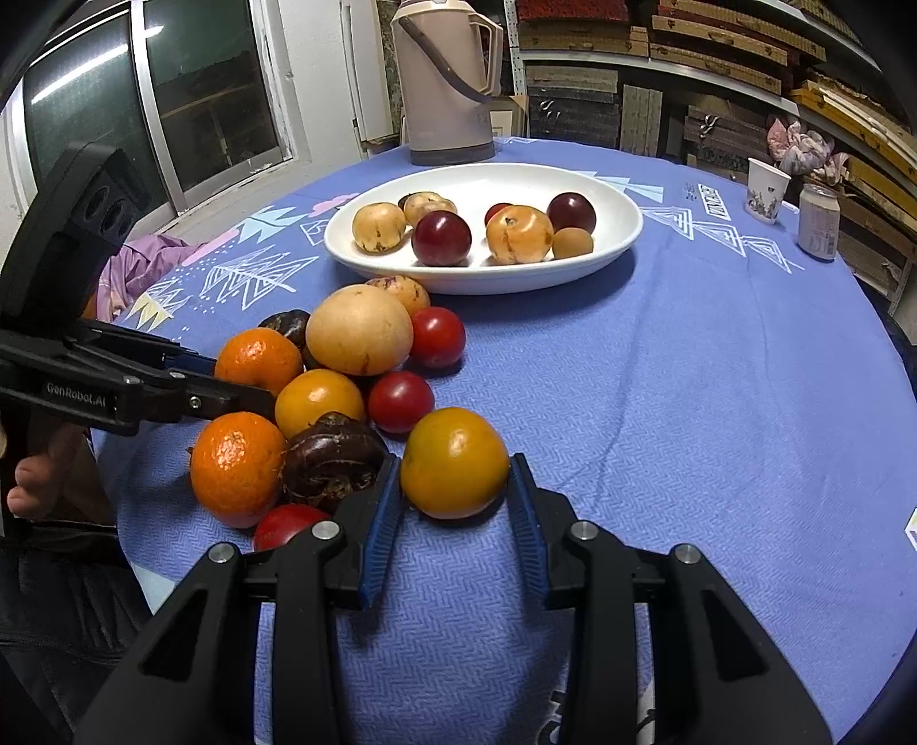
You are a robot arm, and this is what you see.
### If both were identical tools, which would look smaller to this wrist camera, the tall thermos or the yellow-orange fruit @ (453, 463)?
The tall thermos.

### Treating the picture as a map oriented with north at the top, which is further south: the tall thermos or the yellow-orange fruit @ (453, 463)?
The yellow-orange fruit.

